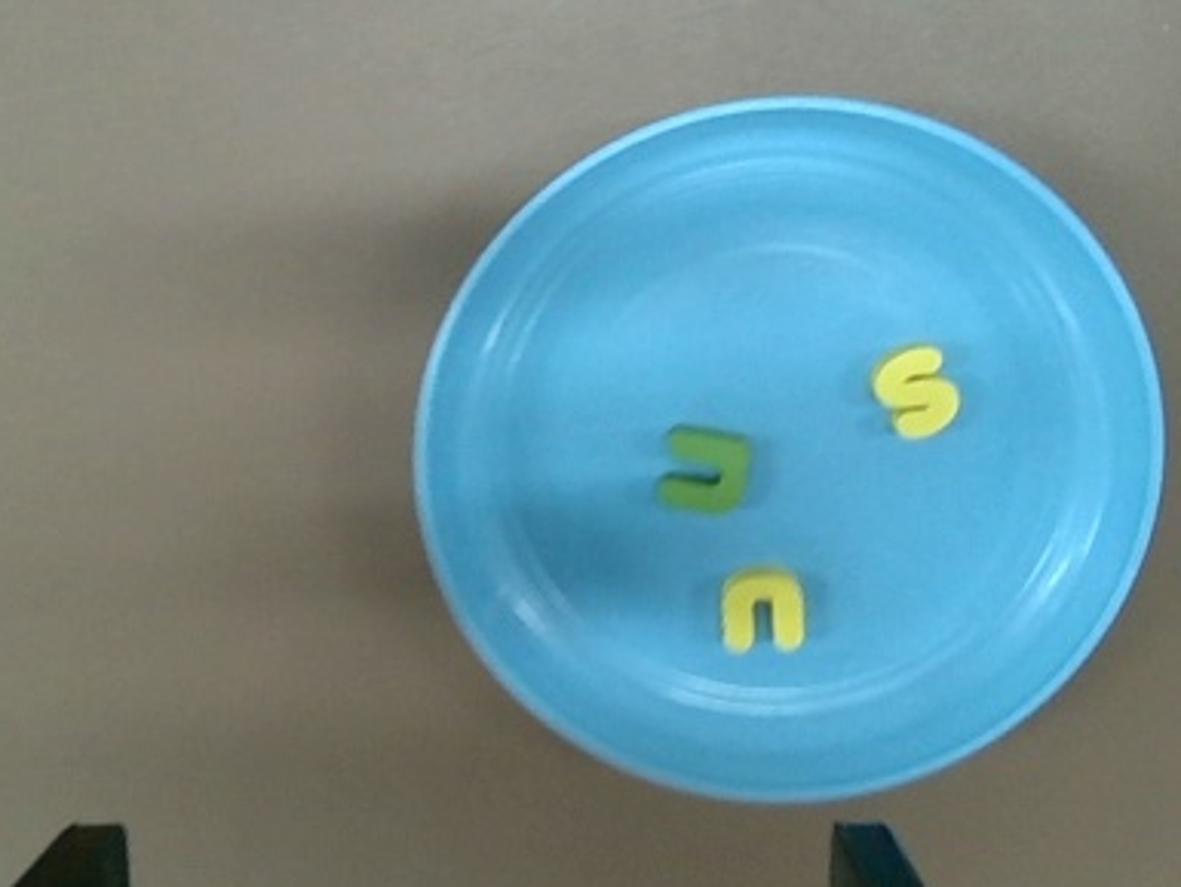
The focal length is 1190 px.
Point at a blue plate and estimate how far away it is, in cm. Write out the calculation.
Pixel: (789, 434)
Endpoints: (415, 449), (1161, 449)
Span in the image = 1161 - 415 = 746 px
True span ≈ 19.8 cm
Depth = focal length * true span / span in the image = 1190 * 19.8 / 746 = 31.6 cm
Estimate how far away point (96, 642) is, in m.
0.377
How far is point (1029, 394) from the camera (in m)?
0.326
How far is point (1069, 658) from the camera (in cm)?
32.8
